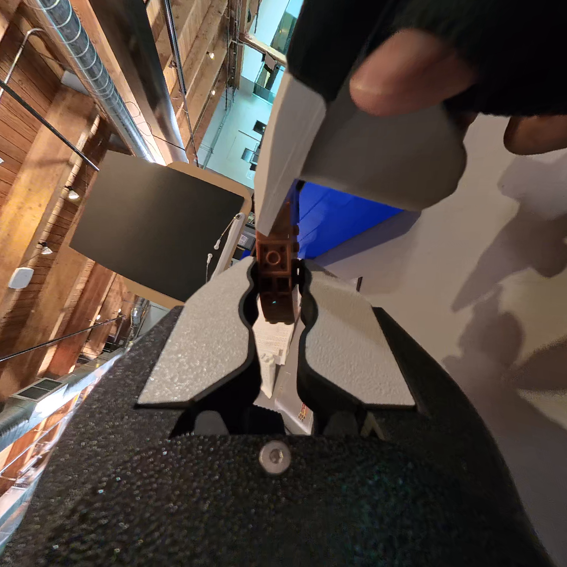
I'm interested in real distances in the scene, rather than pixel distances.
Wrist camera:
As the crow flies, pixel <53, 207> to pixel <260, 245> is three hundred ninety-nine centimetres.
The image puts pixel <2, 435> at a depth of two hundred eighty-four centimetres.
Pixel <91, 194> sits sixty-eight centimetres from the camera.
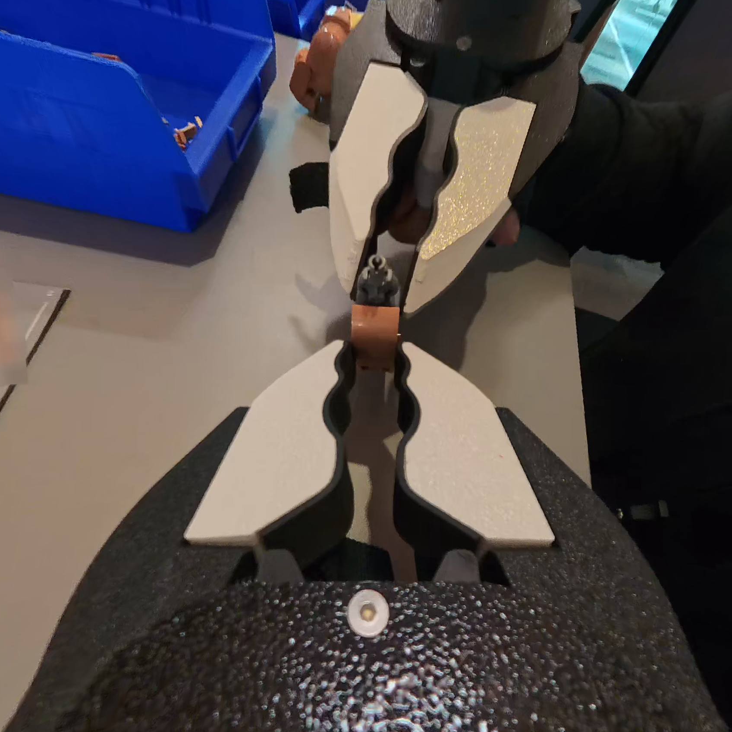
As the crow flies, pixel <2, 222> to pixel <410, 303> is twenty-eight centimetres.
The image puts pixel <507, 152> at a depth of thirteen centimetres.
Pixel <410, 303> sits thirteen centimetres from the camera.
